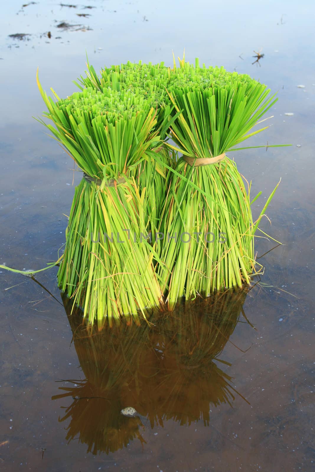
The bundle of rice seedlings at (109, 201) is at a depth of seventy-three centimetres.
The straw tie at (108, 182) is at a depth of seventy-three centimetres.
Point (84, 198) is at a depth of seventy-six centimetres.
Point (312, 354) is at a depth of seventy-four centimetres.
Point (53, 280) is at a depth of eighty-seven centimetres.
